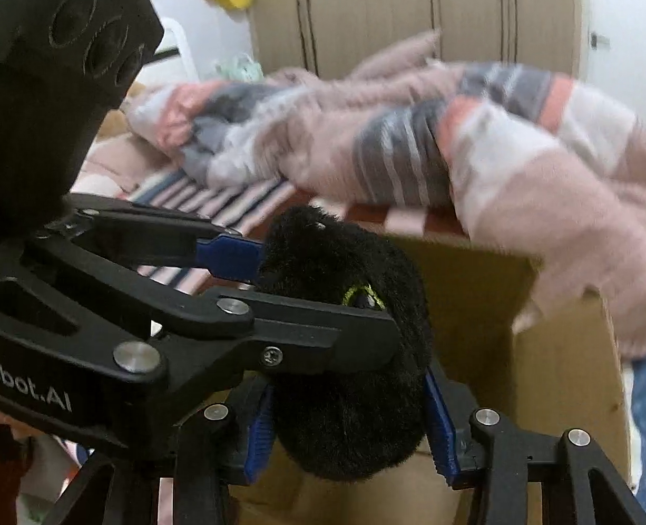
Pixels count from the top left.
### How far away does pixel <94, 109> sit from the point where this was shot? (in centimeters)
About 8.0 cm

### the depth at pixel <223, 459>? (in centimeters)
About 6.2 cm

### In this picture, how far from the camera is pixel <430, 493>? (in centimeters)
About 20.8 cm

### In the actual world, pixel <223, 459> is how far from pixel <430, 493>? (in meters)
About 0.234 m

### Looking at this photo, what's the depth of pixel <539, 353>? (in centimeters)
About 15.2 cm

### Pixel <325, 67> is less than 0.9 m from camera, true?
Nope

